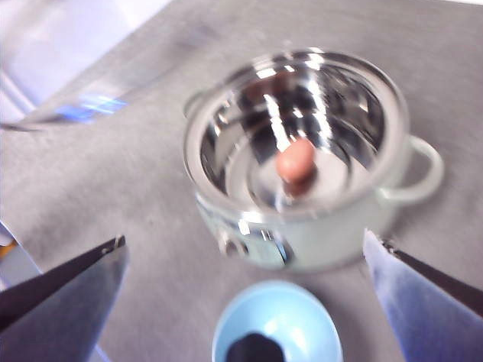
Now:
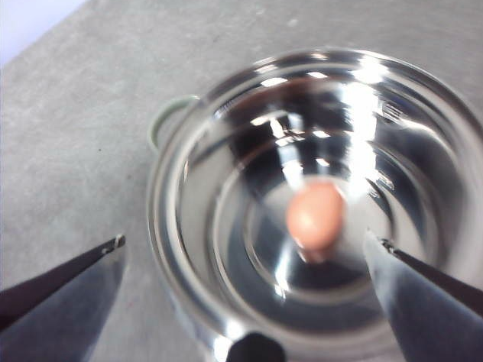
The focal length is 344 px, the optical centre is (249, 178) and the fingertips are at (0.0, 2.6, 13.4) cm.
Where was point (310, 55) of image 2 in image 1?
[283, 55]
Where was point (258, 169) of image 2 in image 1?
[259, 139]
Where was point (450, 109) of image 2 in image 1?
[373, 78]
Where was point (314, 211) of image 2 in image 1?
[294, 157]
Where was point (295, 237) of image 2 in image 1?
[283, 176]
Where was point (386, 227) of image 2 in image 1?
[346, 172]
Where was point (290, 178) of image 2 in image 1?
[280, 143]
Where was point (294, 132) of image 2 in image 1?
[282, 112]
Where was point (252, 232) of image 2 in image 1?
[255, 182]
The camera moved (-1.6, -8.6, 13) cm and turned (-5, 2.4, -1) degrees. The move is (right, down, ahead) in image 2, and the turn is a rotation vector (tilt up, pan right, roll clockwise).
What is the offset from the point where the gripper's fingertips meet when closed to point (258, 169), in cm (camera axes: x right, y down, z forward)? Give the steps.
Match in image 1: (259, 139)
Lens distortion: small
Corrected for the turn = (259, 139) rotated by (5, -2.4, 1) degrees = (246, 108)
Shift in y = 108 - 169 = -61 px
Pixels from centre = 108 - 178 = -70 px
Depth = (focal length · move down - pixels from centre · move ahead) / shift = (344 · (-8.6) - (-70) · 13) / (-61) = (-2958.4 - (-910)) / (-61) = -2048.4 / (-61) = 33.6 cm
Right of the camera = (x - centre x) · depth / focal length = (258 - 249) · 33.6 / 344 = 0.9 cm
Down from the camera = (y - centre y) · depth / focal length = (169 - 178) · 33.6 / 344 = -0.9 cm
From the fingertips = (right, down, depth) - fingertips = (0.9, -0.9, 33.6) - (0.0, 2.6, 13.4) = (0.9, -3.5, 20.2) cm
Between the fingers? no
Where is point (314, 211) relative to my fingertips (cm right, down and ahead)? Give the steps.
Match in image 1: (294, 157)
Lens distortion: small
Corrected for the turn = (294, 157) rotated by (5, -2.4, 1) degrees = (280, 127)
Shift in y = 127 - 211 = -84 px
Pixels from centre = 127 - 178 = -51 px
Depth = (focal length · move down - pixels from centre · move ahead) / shift = (344 · (-8.6) - (-51) · 13) / (-84) = (-2958.4 - (-663)) / (-84) = -2295.4 / (-84) = 27.3 cm
Right of the camera = (x - centre x) · depth / focal length = (314 - 249) · 27.3 / 344 = 5.2 cm
Down from the camera = (y - centre y) · depth / focal length = (211 - 178) · 27.3 / 344 = 2.6 cm
From the fingertips = (right, down, depth) - fingertips = (5.2, 2.6, 27.3) - (0.0, 2.6, 13.4) = (5.2, 0.0, 13.9) cm
Between the fingers? no
